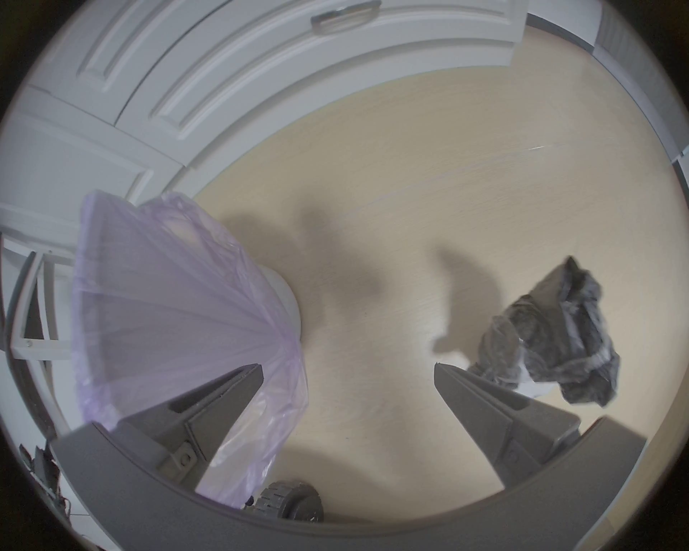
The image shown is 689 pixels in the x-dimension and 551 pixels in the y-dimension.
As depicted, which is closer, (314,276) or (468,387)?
(468,387)

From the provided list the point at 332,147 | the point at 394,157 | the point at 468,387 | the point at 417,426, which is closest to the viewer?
the point at 468,387

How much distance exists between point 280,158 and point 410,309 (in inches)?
13.50

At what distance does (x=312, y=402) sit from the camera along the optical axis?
9.81 inches

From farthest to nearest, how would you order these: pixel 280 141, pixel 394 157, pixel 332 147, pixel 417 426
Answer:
pixel 280 141 → pixel 332 147 → pixel 394 157 → pixel 417 426

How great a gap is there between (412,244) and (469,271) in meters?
0.081

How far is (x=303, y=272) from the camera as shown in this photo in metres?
0.272

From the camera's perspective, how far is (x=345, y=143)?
271 mm

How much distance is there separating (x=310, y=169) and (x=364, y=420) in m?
0.398

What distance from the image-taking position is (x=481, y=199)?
208 mm

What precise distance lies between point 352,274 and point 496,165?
0.897 feet

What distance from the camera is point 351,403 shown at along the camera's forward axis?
0.763 ft

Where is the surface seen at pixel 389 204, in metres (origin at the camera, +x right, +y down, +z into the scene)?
(0.061, -0.098, 0.243)

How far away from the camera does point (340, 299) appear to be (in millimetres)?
252

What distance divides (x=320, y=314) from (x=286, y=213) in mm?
171

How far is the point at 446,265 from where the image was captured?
216 mm

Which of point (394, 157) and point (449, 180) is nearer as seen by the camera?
point (449, 180)

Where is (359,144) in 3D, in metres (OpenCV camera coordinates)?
(0.024, -0.214, 0.264)

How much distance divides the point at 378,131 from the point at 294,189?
17.0 cm

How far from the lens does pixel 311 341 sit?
0.852 ft

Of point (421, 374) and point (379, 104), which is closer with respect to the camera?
point (421, 374)

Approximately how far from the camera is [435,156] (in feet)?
0.753

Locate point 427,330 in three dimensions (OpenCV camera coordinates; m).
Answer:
(0.103, 0.068, 0.216)
